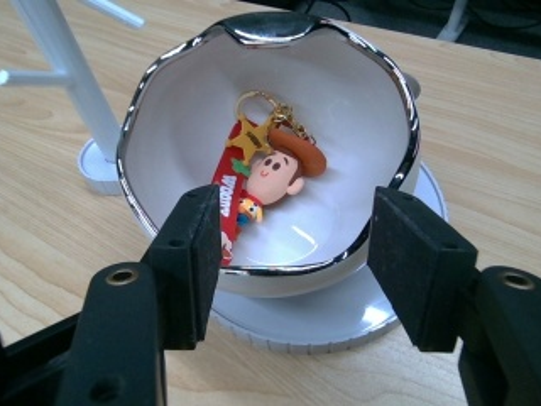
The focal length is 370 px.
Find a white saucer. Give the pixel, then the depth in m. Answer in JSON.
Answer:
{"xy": [349, 313], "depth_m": 0.185}

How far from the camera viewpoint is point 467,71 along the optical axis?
309mm

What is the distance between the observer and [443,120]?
27.8 cm

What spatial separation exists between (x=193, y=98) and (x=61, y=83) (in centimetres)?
7.5

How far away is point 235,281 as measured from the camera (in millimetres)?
146

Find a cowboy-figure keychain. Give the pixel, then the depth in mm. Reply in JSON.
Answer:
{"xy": [267, 173], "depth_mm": 203}

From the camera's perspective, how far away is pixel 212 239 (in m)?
0.093

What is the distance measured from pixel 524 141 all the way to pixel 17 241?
14.13 inches

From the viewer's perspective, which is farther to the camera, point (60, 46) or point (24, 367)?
point (60, 46)

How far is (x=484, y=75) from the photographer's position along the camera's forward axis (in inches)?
12.00

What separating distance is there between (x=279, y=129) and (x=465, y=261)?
0.496 ft

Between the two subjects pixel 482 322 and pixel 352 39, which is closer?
pixel 482 322

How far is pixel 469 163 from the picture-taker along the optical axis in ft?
0.829

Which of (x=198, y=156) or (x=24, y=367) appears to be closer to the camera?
(x=24, y=367)

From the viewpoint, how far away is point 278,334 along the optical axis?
18.2cm

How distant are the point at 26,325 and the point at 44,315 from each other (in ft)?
0.036

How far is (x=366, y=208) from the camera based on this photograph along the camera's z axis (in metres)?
0.199

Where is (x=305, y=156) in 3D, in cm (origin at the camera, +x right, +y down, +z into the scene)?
(1.9, -2.6, 20.6)

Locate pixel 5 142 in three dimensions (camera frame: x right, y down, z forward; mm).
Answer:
(-224, -51, 307)

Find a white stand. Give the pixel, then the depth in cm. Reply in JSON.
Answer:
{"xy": [68, 58], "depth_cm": 20.2}
